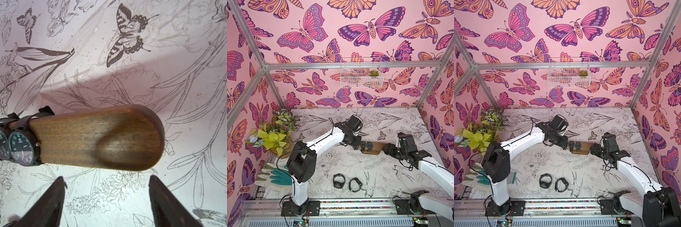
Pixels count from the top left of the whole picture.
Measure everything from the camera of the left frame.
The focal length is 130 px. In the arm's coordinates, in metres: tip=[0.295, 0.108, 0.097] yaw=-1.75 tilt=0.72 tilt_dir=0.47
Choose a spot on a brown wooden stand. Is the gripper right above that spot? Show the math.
Brown wooden stand: pixel (85, 141)
Spot straight below the gripper: (138, 157)
Error right in the image ≈ -0.025 m
Error up in the image ≈ 0.028 m
Image right, in the arm's axes = (cos(yaw), sin(yaw)) = (cos(-1.75), sin(-1.75)) = (-0.178, -0.984)
Image up, in the arm's axes = (-sin(yaw), cos(yaw)) = (0.984, -0.178)
Move = error right * image right + error up * image up = -0.025 * (-0.178, -0.984) + 0.028 * (0.984, -0.178) = (0.032, 0.020) m
Goal = tip + move = (0.295, 0.108) + (0.032, 0.020) = (0.327, 0.128) m
Length of the move = sqrt(0.032^2 + 0.020^2) = 0.038 m
Lined up (within 0.02 m)? 0.038 >= 0.02, so no
